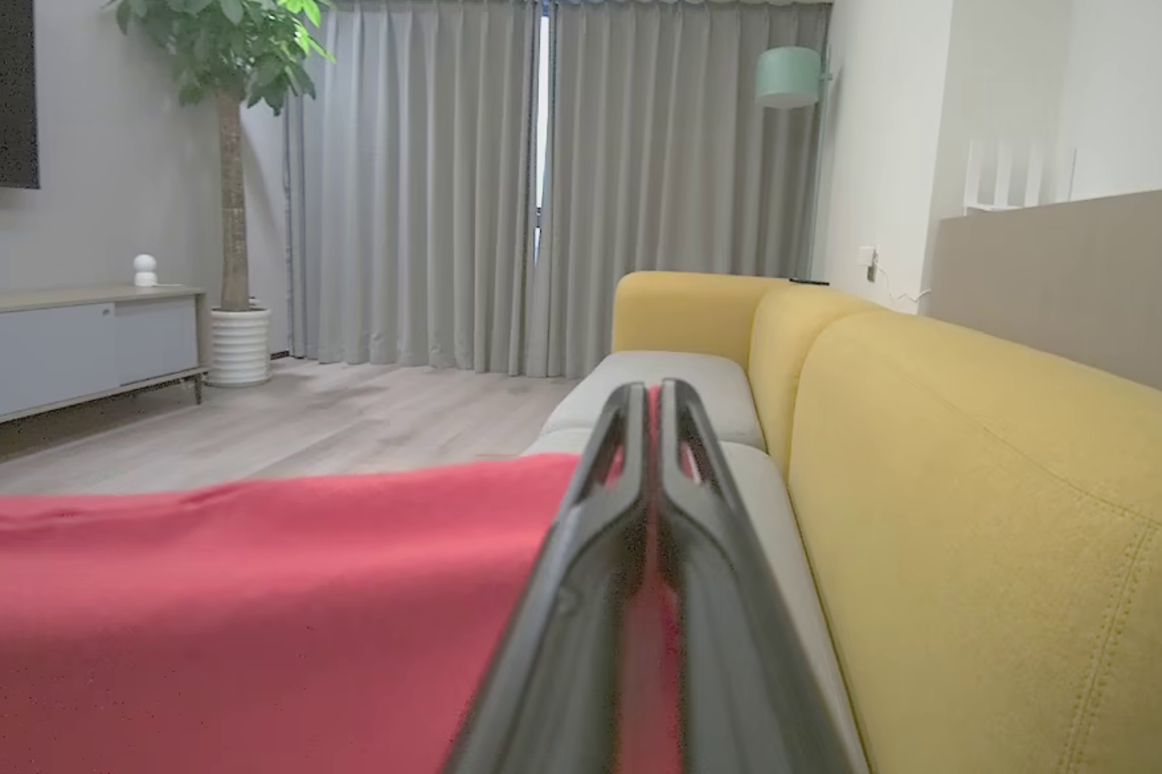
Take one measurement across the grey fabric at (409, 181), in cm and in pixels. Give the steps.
True size: about 140.3 cm
Edge pixels: (289, 177), (531, 186)
Size in pixels = sqrt((531 - 289)^2 + (186 - 177)^2) = 242 px
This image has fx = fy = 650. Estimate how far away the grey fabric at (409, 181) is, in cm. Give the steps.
Distance = focal length * true size / size in pixels = 650 * 140.3 / 242 = 376.8 cm
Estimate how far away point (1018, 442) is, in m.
0.497
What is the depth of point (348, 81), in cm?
355.6
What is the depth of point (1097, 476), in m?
0.404
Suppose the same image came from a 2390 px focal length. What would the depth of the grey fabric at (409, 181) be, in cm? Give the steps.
Distance = focal length * true size / size in pixels = 2390 * 140.3 / 242 = 1385.6 cm
